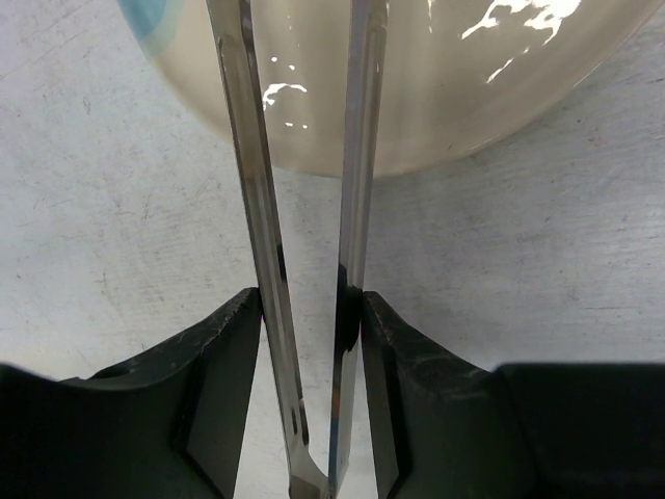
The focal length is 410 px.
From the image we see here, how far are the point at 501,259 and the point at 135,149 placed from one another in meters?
0.18

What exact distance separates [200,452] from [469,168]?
0.12 m

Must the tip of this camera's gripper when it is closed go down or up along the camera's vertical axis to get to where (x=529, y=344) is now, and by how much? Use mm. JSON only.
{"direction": "down", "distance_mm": 19}

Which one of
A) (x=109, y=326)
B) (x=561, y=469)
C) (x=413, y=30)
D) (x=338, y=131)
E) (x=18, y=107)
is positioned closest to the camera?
(x=561, y=469)

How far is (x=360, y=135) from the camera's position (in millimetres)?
124

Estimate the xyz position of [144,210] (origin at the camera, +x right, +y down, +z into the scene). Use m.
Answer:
(-0.099, -0.024, 0.223)

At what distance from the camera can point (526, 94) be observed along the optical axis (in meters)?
0.12

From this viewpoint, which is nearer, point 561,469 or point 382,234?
point 561,469

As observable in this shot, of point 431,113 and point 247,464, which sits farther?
point 247,464

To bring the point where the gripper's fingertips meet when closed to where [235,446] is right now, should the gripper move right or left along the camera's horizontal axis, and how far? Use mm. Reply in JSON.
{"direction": "left", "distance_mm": 20}

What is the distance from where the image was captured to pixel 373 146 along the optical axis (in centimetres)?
12.8

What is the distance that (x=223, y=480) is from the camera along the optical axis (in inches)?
4.05

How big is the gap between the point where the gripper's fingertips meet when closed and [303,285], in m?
0.05

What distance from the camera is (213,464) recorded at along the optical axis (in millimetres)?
93

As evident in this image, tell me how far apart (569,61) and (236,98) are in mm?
96

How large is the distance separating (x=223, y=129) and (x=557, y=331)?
153 mm

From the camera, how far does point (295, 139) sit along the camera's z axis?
161mm

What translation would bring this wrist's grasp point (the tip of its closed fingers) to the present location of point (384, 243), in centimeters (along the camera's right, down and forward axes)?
(3.0, -2.1, 2.1)

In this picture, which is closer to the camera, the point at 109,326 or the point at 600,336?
the point at 600,336

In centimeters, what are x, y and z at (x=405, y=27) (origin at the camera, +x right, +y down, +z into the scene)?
(2.7, -7.4, 13.3)

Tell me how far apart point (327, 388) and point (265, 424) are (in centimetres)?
5.9

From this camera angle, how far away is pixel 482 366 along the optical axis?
171 millimetres

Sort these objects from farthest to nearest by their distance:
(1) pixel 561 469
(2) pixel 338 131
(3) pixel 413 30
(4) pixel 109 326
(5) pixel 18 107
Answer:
(4) pixel 109 326 → (5) pixel 18 107 → (2) pixel 338 131 → (3) pixel 413 30 → (1) pixel 561 469

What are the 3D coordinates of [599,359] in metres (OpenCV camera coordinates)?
(0.102, 0.039, 0.149)

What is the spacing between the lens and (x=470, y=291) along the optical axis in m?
0.16

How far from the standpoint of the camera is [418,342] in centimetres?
9.3

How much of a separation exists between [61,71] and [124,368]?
0.21 m
